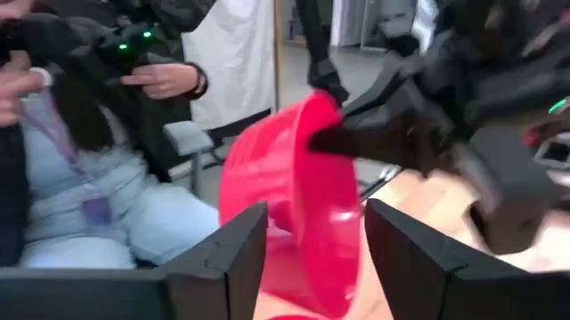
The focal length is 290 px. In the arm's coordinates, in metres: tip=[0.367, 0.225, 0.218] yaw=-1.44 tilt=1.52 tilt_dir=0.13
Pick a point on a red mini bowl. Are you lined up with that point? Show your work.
Red mini bowl: at (289, 200)
Going straight down, the gripper lands at: (309, 283)
Offset right in the picture: about -0.009 m
Offset up in the picture: about 0.012 m
Picture right, in the arm's axes = (cos(yaw), sin(yaw)) = (cos(-1.44), sin(-1.44)) = (0.130, -0.991)
Picture up, in the arm's axes = (-sin(yaw), cos(yaw)) = (0.991, 0.130)
Move = offset right * picture right + offset up * picture up = -0.009 * (0.130, -0.991) + 0.012 * (0.991, 0.130) = (0.011, 0.010) m
New position = tip + move = (0.367, 0.225) + (0.011, 0.010) = (0.378, 0.235) m
Distance to move = sqrt(0.011^2 + 0.010^2) = 0.015 m
Lined up (within 0.02 m)? 0.015 < 0.02, so yes
